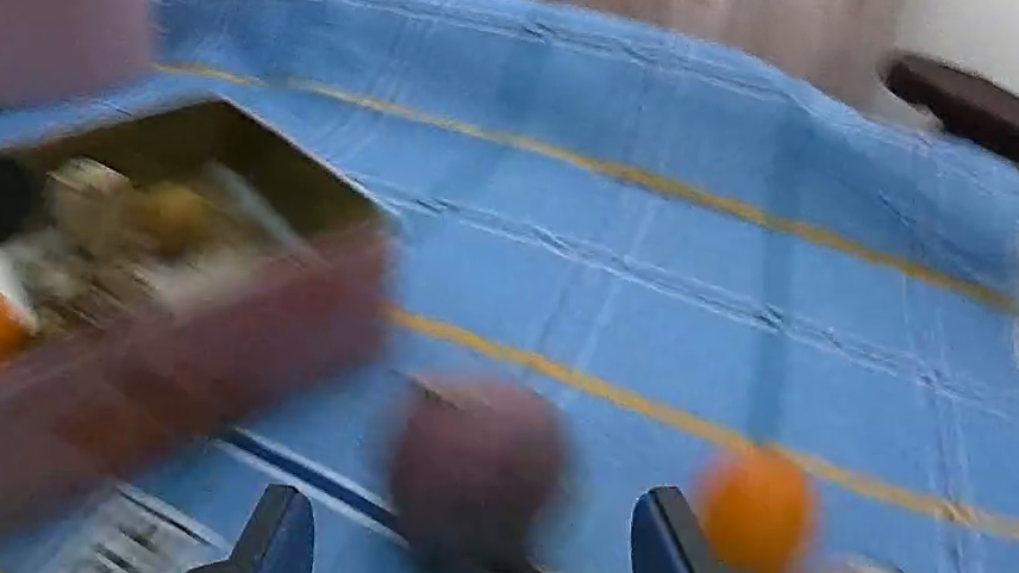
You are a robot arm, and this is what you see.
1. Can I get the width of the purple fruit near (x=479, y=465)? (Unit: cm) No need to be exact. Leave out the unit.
4
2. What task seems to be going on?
Picking up a round purple object
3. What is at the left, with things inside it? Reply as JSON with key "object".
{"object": "open reddish box"}
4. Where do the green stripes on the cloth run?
The stripes running diagonally across the cloth are yellow-orange, white and dark blue, not green.
